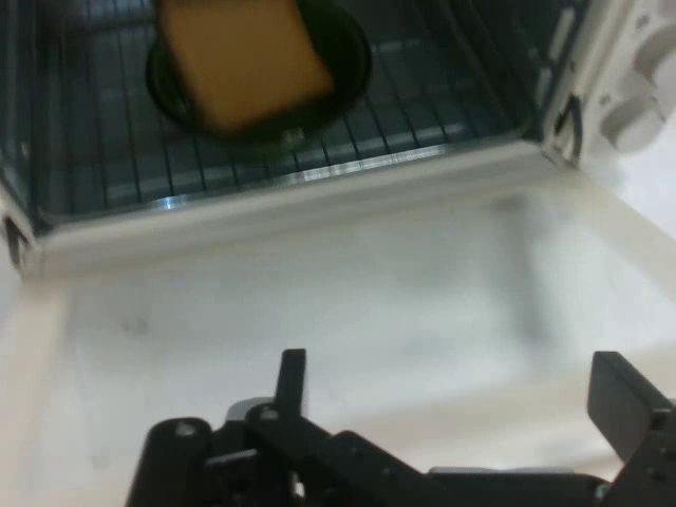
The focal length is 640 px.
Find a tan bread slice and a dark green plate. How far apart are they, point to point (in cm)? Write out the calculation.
Tan bread slice: pixel (247, 60), depth: about 46.7 cm
Dark green plate: pixel (339, 39), depth: about 48.3 cm
Difference across the image: about 7.0 cm
Depth difference = 48.3 - 46.7 = 1.6 cm
Straight-line distance = sqrt(difference across the image^2 + depth difference^2) = sqrt(7.0^2 + 1.6^2) = 7.2 cm
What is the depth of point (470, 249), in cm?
50.1
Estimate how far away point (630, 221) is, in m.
0.515
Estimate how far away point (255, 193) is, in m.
0.473
